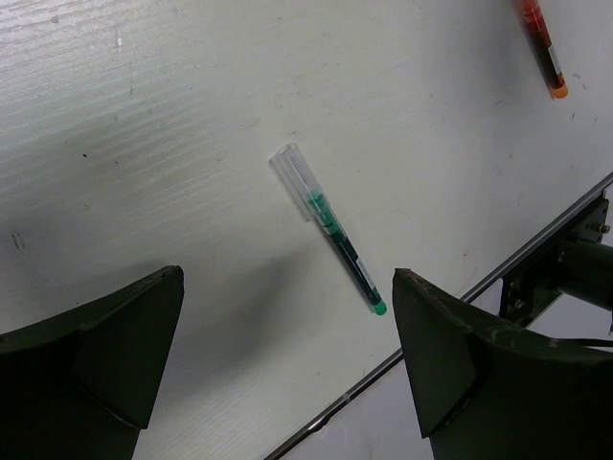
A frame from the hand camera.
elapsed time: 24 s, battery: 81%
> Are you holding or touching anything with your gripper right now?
No, my gripper is open and isn't holding anything.
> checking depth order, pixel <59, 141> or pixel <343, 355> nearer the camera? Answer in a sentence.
Weighing pixel <59, 141> against pixel <343, 355> for camera distance, the nearer is pixel <59, 141>.
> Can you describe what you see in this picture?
I see a green pen with a clear cap lying on a pale tabletop between my two dark gripper fingers, with part of a red pen at the top right and the table's edge at the lower right.
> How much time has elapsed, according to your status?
The elapsed time is 24 seconds.
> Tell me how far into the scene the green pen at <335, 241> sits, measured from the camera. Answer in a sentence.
Seen from the camera, the green pen at <335, 241> lies at a depth of 21.7 centimeters.
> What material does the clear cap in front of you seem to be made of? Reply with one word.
Plastic
